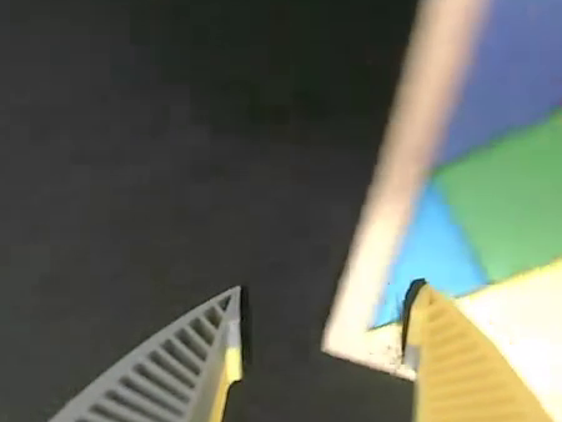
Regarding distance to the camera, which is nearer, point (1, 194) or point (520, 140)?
point (520, 140)

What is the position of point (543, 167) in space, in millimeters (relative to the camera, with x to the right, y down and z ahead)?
(63, -10, 138)

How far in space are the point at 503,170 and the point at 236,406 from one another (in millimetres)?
108

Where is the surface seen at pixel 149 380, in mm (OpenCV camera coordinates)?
(-22, 28, 95)

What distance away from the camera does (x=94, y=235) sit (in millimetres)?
165

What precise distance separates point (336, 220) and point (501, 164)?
0.142 ft

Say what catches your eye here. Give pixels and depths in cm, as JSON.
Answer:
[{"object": "light blue triangle", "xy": [433, 255], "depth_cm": 14.9}]

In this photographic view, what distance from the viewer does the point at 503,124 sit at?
134 mm

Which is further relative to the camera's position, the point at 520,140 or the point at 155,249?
the point at 155,249

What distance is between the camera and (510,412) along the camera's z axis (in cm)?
8.8

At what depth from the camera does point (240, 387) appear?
178 millimetres

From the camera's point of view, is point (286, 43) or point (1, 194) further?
point (1, 194)

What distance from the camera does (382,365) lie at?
16.3cm

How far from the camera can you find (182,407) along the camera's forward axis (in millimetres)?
90

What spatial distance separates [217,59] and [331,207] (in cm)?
4.8

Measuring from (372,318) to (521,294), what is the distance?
40 millimetres

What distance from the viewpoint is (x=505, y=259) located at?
148 mm

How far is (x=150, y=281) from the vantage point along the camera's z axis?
16.9 centimetres
